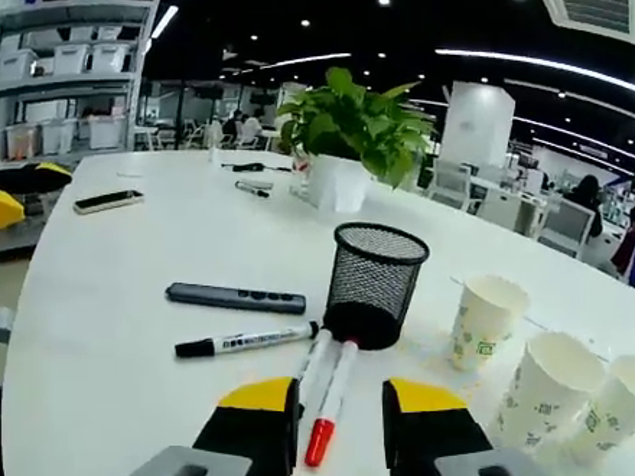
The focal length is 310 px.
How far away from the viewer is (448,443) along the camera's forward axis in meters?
0.063

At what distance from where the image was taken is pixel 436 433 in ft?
0.224

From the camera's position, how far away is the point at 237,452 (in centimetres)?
5.9

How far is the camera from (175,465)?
49 mm

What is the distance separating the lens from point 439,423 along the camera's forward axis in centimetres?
7.2

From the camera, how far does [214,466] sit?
51 millimetres
